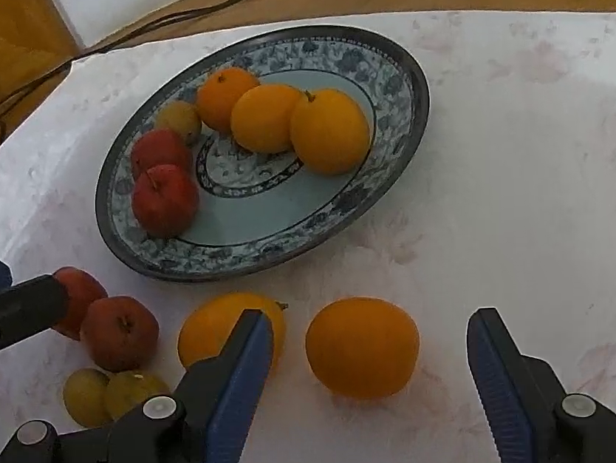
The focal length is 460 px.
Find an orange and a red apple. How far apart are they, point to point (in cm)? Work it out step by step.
Orange: pixel (361, 344), depth ≈ 12.4 cm
Red apple: pixel (119, 333), depth ≈ 14.3 cm
Gap across the image ≈ 8.8 cm
Depth gap = 14.3 − 12.4 = 1.9 cm
Total distance = √(gap across the image² + depth gap²) = √(8.8² + 1.9²) = 9.0 cm
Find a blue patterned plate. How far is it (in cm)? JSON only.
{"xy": [267, 210], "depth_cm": 19.2}
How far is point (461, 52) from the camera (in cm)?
24.8
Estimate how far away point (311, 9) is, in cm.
33.8
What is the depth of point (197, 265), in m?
0.173
